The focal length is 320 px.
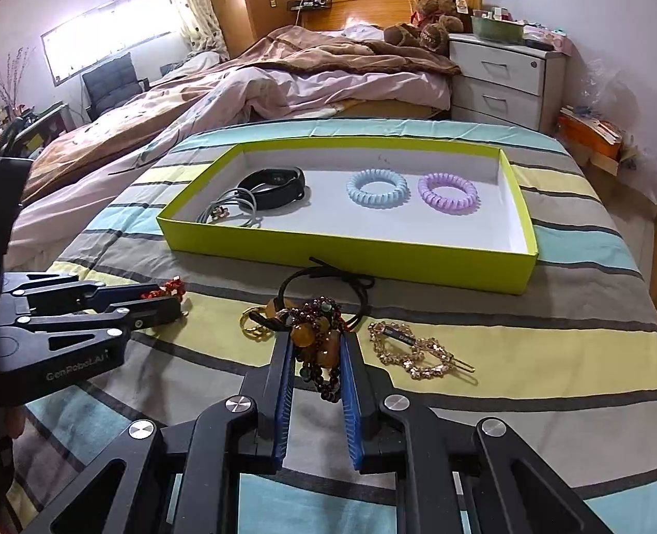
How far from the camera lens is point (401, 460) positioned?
0.212 feet

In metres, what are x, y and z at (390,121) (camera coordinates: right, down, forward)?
(0.084, -0.192, 0.388)

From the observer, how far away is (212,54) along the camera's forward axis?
2.13 meters

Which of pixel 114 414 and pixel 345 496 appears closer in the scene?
pixel 345 496

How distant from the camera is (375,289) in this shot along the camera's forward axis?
0.652 ft

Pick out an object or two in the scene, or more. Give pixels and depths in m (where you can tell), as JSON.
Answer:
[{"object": "black hair tie", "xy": [332, 286]}, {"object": "box", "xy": [357, 260], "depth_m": 0.196}, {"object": "rumpled quilt", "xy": [264, 87], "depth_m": 0.737}, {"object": "rhinestone hair clip", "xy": [414, 351], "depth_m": 0.165}]

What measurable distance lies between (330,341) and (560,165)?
1.134 feet

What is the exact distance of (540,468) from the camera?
0.159ft

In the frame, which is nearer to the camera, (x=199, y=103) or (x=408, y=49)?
(x=199, y=103)

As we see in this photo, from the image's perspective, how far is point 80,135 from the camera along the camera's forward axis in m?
1.17

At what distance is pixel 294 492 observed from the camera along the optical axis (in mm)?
117

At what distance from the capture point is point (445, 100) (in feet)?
3.42

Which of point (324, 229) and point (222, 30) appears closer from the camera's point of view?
point (324, 229)

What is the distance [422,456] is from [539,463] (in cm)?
2.9

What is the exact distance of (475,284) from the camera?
181mm

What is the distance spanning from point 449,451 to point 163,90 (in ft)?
6.77

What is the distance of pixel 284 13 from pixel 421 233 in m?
2.50

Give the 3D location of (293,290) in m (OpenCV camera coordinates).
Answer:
(-0.023, 0.015, 0.208)
